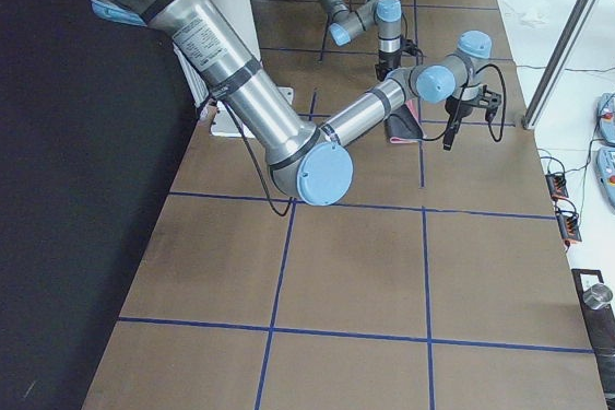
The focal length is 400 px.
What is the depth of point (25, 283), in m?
0.834
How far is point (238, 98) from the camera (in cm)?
65.1
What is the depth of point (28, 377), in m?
0.876
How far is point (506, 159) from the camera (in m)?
1.362
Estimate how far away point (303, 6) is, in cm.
193.4
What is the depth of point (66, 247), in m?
0.945
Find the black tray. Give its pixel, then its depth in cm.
(601, 324), 106.9 cm
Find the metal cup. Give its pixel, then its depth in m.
(594, 297), 1.079 m
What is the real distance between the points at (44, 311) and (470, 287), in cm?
102.7
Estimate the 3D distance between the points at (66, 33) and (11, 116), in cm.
24.5
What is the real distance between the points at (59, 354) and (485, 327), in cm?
104.9
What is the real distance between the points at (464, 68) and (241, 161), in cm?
77.7
